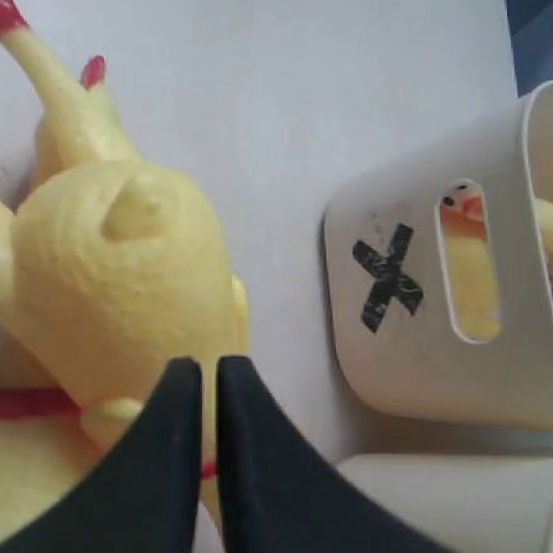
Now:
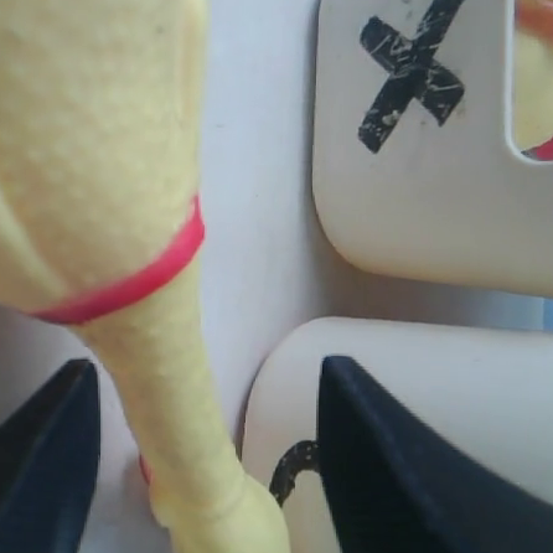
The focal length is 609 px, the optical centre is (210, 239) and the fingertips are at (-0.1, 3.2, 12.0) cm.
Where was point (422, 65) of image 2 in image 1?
[394, 274]
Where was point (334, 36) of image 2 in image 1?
[336, 251]
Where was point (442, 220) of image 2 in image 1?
[425, 379]
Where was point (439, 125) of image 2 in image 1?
[411, 315]
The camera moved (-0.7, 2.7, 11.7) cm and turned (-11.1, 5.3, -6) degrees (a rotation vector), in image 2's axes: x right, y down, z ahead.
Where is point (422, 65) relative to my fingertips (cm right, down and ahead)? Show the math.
Same point in image 1: (394, 274)
Lens distortion: small
With the camera's turn undone = (394, 274) rotated by (11.1, -5.3, 6) degrees = (336, 172)
Parallax in y = 172 - 65 = 107 px
Pixels from centre = 172 - 239 = -67 px
Depth = (focal length * move down - pixels from centre * move ahead) / parallax = (609 * 2.7 - (-67) * 11.7) / 107 = (1644.3 - (-783.9)) / 107 = 2428.2 / 107 = 22.7 cm
Right of the camera = (x - centre x) * depth / focal length = (422 - 210) * 22.7 / 609 = 7.9 cm
Down from the camera = (y - centre y) * depth / focal length = (65 - 239) * 22.7 / 609 = -6.5 cm
From the fingertips = (right, down, depth) - fingertips = (7.9, -6.5, 22.7) - (-0.1, 3.2, 12.0) = (8.0, -9.7, 10.7) cm
Between the fingers? no
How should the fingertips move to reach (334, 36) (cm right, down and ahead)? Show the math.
Same point in image 1: (336, 251)
Lens distortion: small
With the camera's turn undone = (336, 251) rotated by (11.1, -5.3, 6) degrees = (284, 143)
Parallax in y = 143 - 36 = 107 px
Pixels from centre = 143 - 239 = -96 px
Depth = (focal length * move down - pixels from centre * move ahead) / parallax = (609 * 2.7 - (-96) * 11.7) / 107 = (1644.3 - (-1123.2)) / 107 = 2767.5 / 107 = 25.9 cm
Right of the camera = (x - centre x) * depth / focal length = (334 - 210) * 25.9 / 609 = 5.3 cm
Down from the camera = (y - centre y) * depth / focal length = (36 - 239) * 25.9 / 609 = -8.6 cm
From the fingertips = (right, down, depth) - fingertips = (5.3, -8.6, 25.9) - (-0.1, 3.2, 12.0) = (5.4, -11.8, 13.9) cm
Between the fingers? no
